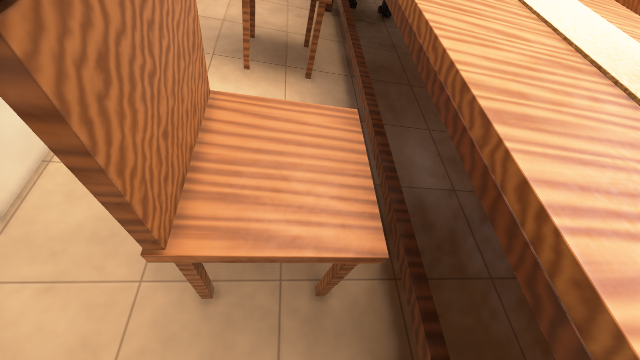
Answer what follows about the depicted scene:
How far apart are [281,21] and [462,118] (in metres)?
2.004

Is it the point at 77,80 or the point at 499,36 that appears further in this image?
the point at 499,36

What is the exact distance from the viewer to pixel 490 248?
120.7 centimetres

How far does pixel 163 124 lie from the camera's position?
0.408m

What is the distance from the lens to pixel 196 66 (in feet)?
1.837

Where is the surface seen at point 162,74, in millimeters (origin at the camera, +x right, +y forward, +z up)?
(-237, 391, 159)

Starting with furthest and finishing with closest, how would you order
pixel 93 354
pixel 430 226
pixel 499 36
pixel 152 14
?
pixel 430 226 > pixel 93 354 > pixel 499 36 > pixel 152 14

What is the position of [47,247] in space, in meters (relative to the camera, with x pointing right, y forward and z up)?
(-0.882, 0.842, -0.219)

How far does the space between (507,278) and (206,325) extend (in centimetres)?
121.7

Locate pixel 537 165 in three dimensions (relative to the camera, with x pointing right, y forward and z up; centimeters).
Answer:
(30.9, 36.9, 2.1)

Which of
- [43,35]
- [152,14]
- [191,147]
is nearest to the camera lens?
[43,35]

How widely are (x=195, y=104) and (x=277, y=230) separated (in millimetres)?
332

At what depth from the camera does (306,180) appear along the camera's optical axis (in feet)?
1.980

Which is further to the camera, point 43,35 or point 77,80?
point 77,80

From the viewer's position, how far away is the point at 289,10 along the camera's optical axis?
7.111 feet

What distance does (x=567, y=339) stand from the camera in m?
0.287

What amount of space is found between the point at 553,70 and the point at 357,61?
83.8 cm

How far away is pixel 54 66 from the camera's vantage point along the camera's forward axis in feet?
0.647

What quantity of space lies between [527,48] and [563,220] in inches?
20.93

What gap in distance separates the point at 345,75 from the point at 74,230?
1.619m

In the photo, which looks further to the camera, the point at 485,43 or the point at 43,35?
the point at 485,43

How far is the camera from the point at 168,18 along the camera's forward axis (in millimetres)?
398

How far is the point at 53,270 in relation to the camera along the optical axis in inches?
31.89
